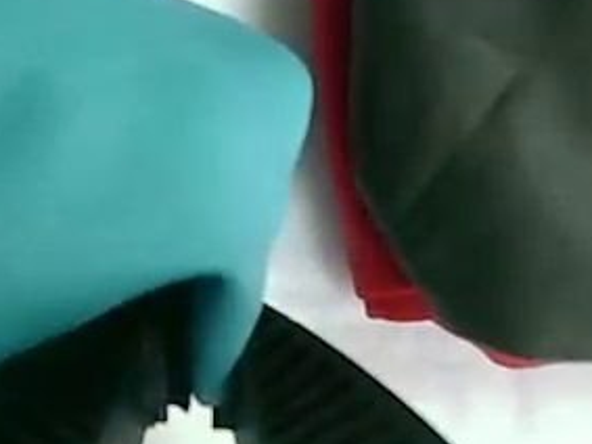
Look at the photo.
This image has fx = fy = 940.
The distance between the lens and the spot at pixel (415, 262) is 5 inches.
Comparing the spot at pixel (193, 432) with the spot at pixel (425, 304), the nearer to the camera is the spot at pixel (425, 304).
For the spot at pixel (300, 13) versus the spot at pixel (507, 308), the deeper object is the spot at pixel (300, 13).
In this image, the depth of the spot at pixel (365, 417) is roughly 4 inches.
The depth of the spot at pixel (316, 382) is 4 inches.
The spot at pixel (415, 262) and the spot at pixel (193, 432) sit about 2 inches from each other.
